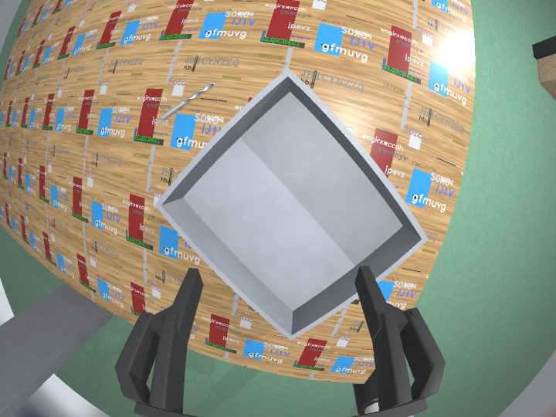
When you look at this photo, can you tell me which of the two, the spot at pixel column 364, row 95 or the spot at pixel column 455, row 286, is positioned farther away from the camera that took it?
the spot at pixel column 455, row 286
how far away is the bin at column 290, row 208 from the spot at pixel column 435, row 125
214 millimeters
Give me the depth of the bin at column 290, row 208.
268 millimeters
